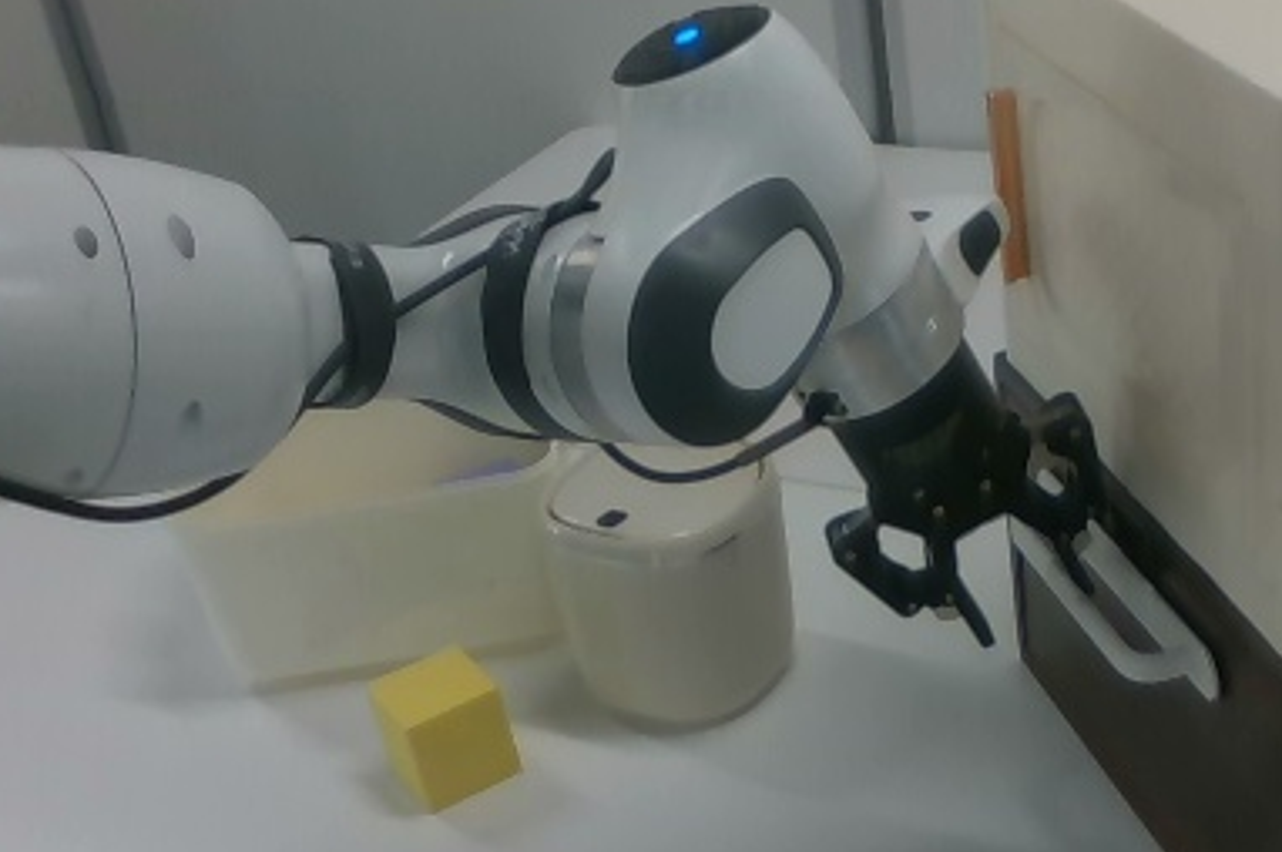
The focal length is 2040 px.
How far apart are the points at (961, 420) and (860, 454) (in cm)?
4.8
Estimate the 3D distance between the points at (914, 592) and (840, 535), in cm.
5.1
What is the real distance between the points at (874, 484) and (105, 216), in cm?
41.9
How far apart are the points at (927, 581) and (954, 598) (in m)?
0.016
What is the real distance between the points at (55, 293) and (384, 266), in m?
0.238
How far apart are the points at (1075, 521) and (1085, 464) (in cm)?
3.7
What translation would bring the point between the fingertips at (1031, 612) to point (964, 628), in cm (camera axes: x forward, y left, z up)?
-1.0, 3.5, -0.8
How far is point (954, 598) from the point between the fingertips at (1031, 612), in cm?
5.2
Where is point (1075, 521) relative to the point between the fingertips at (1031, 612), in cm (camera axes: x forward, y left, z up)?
-3.9, -1.7, 4.4
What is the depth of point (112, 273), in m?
0.594
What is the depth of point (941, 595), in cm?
99.8
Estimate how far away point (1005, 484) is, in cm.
95.7
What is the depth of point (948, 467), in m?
0.921
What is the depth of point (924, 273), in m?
0.873
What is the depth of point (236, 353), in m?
0.623
